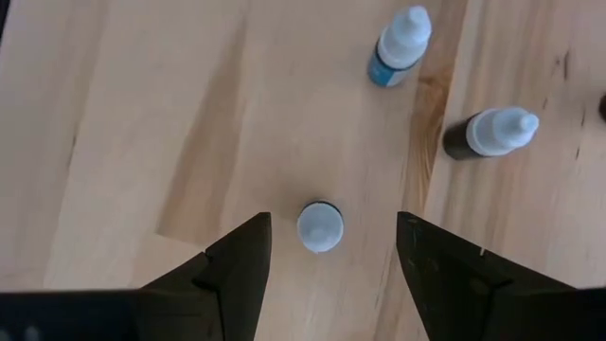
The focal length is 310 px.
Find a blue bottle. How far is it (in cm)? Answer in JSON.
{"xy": [398, 47], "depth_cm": 11.0}
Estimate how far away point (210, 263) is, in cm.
6.8
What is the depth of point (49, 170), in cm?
15.2
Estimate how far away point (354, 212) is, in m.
0.145
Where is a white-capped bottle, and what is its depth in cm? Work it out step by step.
Location: (321, 227)
Edge pixels: (320, 201), (320, 252)
Size in pixels = 252 - 201 = 51 px
Real size ≈ 1.9 cm
Depth = focal length × real size / size in pixels = 310 × 1.9 / 51 = 11.5 cm
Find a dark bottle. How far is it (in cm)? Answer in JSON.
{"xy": [488, 134], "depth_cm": 10.9}
